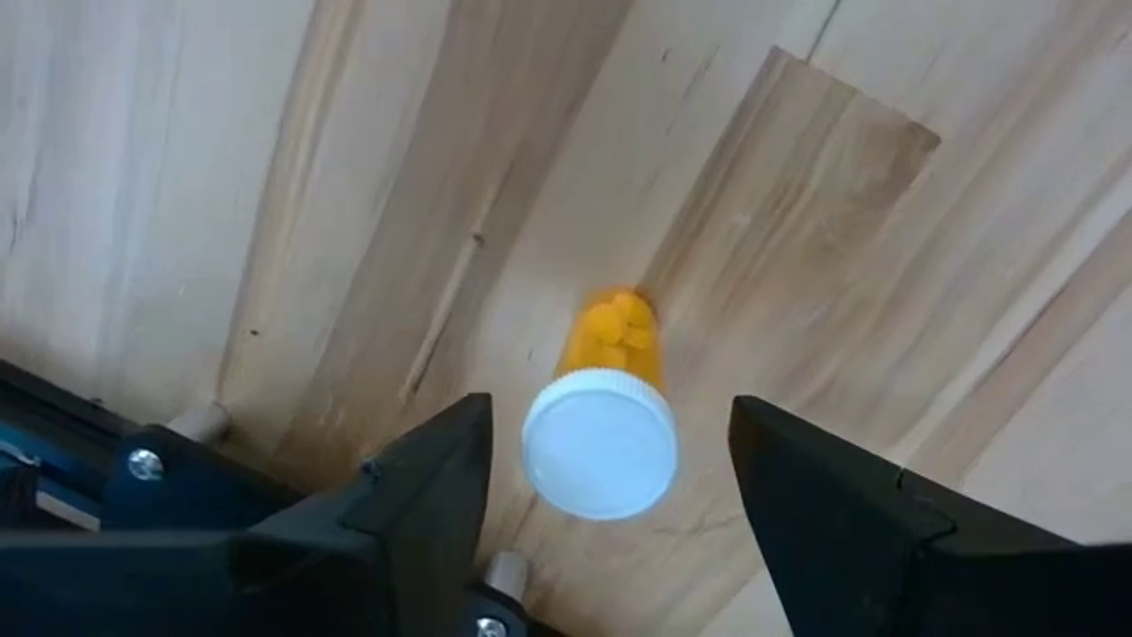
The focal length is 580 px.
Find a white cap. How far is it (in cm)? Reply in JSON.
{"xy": [598, 427], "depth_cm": 10.9}
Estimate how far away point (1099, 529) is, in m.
0.17
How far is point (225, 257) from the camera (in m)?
0.17
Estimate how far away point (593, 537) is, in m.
0.19
